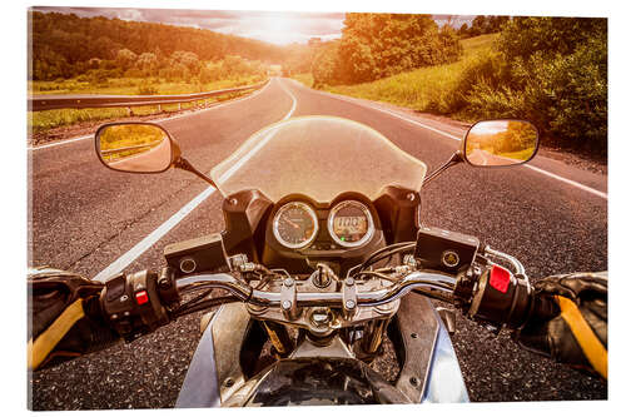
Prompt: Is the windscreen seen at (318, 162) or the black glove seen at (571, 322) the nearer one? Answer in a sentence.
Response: Of the two, the windscreen seen at (318, 162) and the black glove seen at (571, 322), the one nearest the camera is the black glove.

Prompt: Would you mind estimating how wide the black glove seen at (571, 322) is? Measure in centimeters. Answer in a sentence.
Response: A grasp on the black glove seen at (571, 322) requires a jaw opening of about 12.0 cm.

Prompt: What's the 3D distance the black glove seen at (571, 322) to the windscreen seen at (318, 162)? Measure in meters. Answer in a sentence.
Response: The direct distance between the black glove seen at (571, 322) and the windscreen seen at (318, 162) works out to 0.485 m.

